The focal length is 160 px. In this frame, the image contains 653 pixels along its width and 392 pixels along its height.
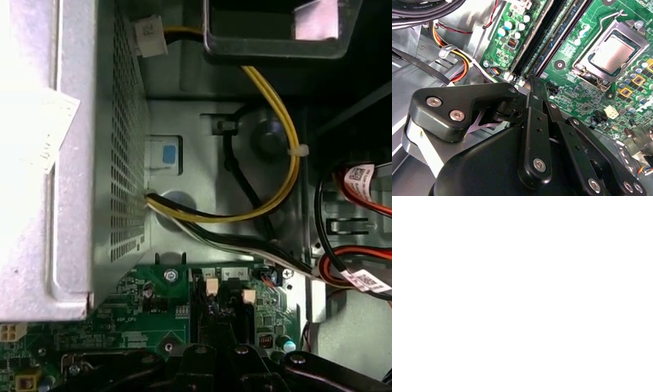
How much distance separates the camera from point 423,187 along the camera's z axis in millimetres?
167

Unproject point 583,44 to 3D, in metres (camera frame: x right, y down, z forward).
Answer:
(0.064, -0.055, 0.169)

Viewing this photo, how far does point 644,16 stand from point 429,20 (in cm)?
18.8

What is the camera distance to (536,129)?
86mm

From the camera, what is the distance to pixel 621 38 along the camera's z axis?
158 mm

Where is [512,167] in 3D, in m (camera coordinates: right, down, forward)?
(-0.004, 0.029, 0.067)

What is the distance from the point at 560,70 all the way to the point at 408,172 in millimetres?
198

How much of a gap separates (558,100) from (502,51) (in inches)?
3.67

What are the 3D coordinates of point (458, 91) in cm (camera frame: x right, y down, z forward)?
(-3.6, -0.3, 9.0)

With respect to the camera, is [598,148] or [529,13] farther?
[529,13]

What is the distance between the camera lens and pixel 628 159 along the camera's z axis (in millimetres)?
218

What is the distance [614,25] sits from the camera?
0.153m

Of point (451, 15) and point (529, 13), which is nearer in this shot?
point (529, 13)

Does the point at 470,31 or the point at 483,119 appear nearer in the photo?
the point at 483,119

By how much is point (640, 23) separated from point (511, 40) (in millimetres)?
124

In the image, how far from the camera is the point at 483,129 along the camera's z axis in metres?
0.269

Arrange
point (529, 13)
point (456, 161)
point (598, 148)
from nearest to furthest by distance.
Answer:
1. point (456, 161)
2. point (598, 148)
3. point (529, 13)

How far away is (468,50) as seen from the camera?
191 millimetres

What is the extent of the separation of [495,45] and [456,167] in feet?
0.486

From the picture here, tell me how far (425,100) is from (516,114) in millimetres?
59

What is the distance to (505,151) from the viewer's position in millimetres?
72

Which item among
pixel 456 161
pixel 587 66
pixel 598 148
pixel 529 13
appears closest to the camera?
pixel 456 161

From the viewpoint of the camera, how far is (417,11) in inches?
4.35
